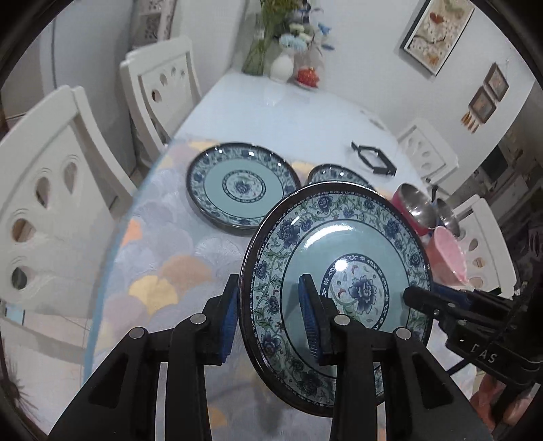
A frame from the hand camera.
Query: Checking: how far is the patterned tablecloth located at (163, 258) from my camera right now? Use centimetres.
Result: Depth: 21.7 centimetres.
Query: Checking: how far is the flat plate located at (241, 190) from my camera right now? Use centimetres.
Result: Depth: 30.5 centimetres.
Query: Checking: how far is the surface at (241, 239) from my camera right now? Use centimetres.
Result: Depth: 26.2 centimetres.
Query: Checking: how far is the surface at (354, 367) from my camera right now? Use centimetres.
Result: Depth: 4.9 centimetres.
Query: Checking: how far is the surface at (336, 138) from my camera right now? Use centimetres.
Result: Depth: 53.3 centimetres.
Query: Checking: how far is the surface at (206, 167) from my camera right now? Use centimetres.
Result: Depth: 30.6 centimetres.
